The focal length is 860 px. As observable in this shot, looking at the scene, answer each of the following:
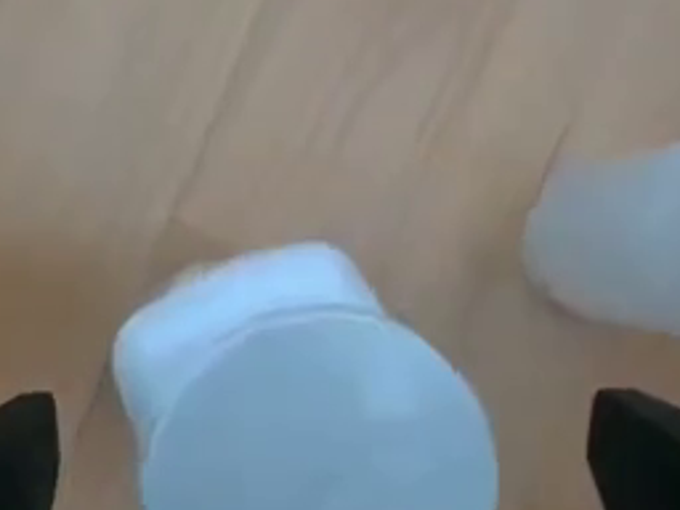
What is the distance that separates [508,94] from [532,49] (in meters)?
0.010

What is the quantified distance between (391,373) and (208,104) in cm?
9.5

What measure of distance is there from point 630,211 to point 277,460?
0.270 feet

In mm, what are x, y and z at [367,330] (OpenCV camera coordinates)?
(3, 8, 90)

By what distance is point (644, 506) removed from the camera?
9.9 cm

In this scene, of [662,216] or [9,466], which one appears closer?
[9,466]

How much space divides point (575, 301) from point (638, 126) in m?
0.042

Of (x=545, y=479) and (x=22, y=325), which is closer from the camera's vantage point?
(x=22, y=325)

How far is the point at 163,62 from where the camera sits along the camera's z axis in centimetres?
16.8

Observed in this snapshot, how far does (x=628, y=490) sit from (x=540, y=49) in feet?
0.350

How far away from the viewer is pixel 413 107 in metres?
0.178

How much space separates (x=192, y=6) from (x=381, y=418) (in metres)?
0.108

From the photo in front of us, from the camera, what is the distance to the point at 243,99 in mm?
172

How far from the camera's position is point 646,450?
99mm

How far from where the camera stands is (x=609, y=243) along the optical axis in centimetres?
15.1

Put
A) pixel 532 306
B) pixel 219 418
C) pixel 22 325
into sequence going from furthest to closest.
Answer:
pixel 532 306, pixel 22 325, pixel 219 418

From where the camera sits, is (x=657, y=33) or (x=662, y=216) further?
(x=657, y=33)

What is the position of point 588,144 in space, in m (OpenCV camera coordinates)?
(0.050, -0.022, 0.186)

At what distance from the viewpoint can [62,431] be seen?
0.539 ft

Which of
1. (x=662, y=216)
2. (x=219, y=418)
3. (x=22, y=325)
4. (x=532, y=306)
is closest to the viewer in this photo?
(x=219, y=418)

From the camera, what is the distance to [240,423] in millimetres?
87

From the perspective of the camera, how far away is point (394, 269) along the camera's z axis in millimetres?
178

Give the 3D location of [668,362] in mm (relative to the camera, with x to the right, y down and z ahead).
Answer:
(68, 23, 190)
